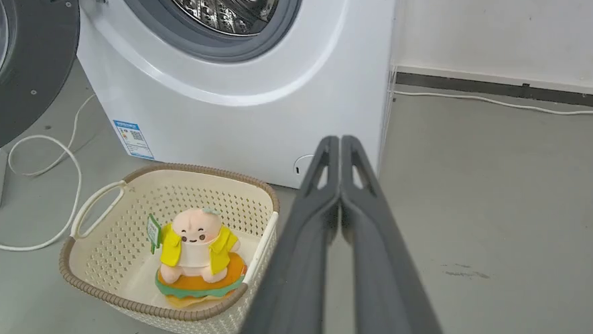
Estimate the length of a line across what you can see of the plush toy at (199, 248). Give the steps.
Actual size ≈ 10.6 cm
Edges: (199, 208), (199, 276)
Apparent size = 276 - 208 = 68 px
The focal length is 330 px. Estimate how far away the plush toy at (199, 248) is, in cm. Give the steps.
Depth = focal length · actual size / apparent size = 330 · 10.6 / 68 = 51.4 cm
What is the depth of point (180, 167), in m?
0.59
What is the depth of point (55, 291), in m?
0.56
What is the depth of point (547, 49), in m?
0.91
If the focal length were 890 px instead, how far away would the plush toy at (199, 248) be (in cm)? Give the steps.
Depth = focal length · actual size / apparent size = 890 · 10.6 / 68 = 138.7 cm
